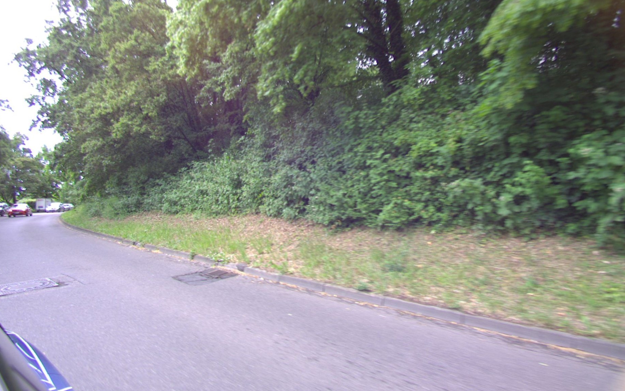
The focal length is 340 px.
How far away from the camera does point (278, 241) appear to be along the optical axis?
7.80 meters

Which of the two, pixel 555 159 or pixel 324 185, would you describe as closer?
pixel 555 159

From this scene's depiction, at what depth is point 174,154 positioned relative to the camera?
64.5ft

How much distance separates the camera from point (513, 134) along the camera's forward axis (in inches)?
203

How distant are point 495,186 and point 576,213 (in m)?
1.14

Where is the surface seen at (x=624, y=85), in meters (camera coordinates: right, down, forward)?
(4.15, -1.42, 4.57)

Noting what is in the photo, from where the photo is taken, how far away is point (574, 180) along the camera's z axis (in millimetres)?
4777

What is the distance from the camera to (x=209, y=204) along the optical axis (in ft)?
38.4

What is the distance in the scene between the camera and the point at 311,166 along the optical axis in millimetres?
8667

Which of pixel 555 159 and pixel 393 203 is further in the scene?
pixel 393 203

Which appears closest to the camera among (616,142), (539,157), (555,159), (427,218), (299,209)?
(616,142)

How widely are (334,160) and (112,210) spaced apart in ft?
52.6

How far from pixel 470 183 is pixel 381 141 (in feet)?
6.34

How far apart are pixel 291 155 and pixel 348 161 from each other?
2.43m

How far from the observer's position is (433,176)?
5902 mm

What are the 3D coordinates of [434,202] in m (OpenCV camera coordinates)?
(2.23, 0.12, 6.28)

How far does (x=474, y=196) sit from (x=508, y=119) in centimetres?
120

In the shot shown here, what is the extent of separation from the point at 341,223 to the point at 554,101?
4192 mm

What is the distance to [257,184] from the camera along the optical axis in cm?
1040

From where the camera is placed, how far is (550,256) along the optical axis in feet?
15.5

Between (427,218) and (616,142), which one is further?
(427,218)

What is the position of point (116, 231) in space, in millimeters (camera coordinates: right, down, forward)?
(-7917, 1424, 13543)

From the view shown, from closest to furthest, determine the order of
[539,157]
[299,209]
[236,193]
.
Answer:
[539,157] < [299,209] < [236,193]
